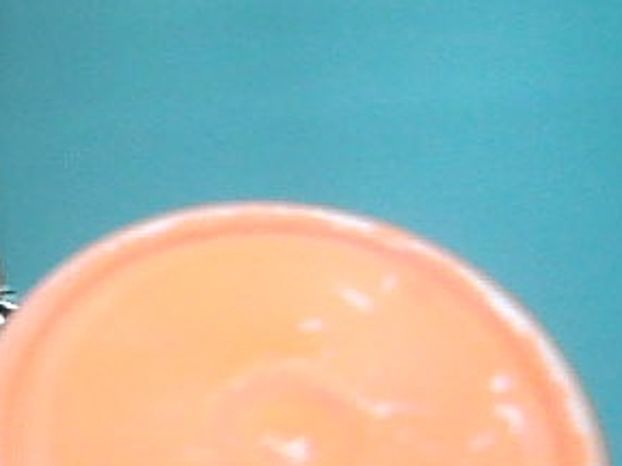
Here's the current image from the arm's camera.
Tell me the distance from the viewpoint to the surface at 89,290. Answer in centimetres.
9.6 centimetres
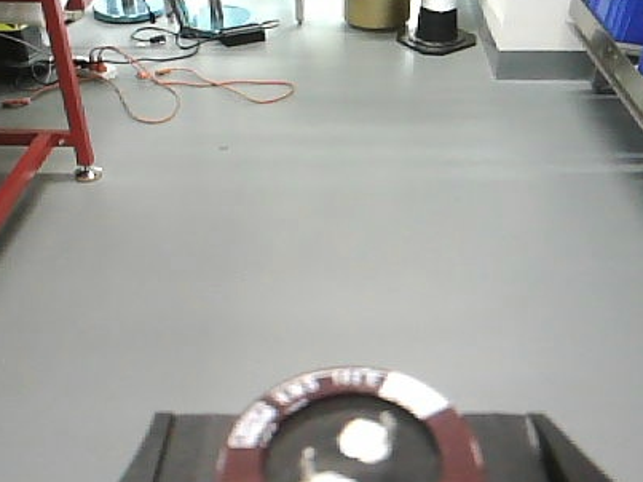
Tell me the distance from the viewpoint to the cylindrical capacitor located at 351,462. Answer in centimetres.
9.4 centimetres
